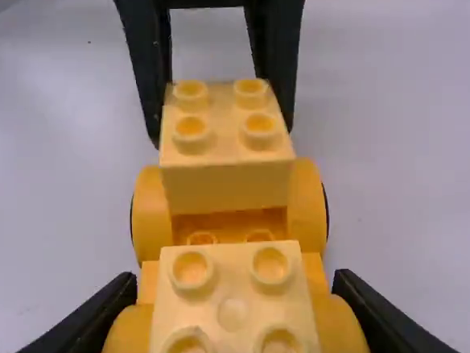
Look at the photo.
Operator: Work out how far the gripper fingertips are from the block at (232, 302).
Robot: 3.2cm
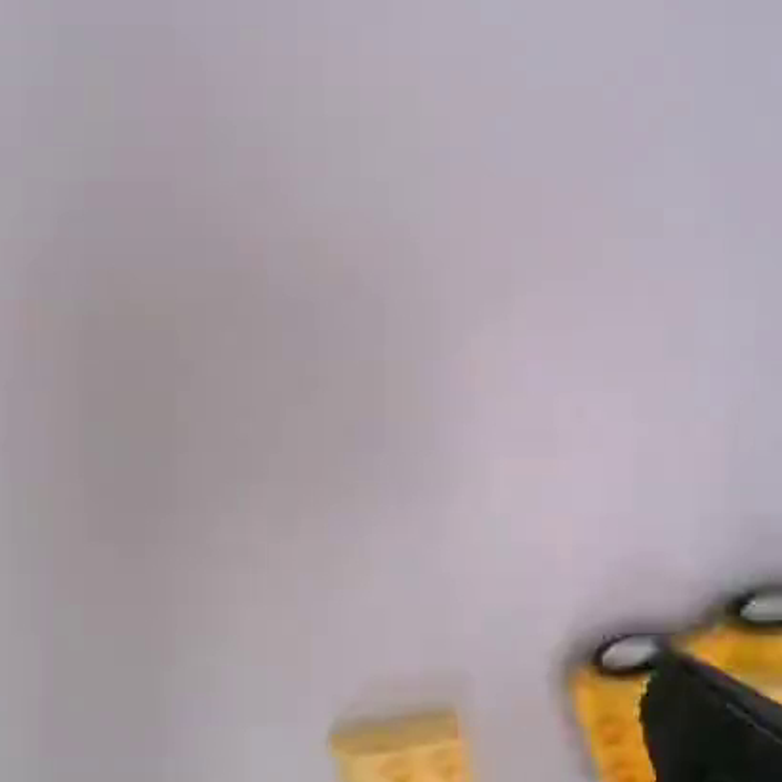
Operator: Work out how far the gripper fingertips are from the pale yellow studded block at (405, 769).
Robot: 19.2cm
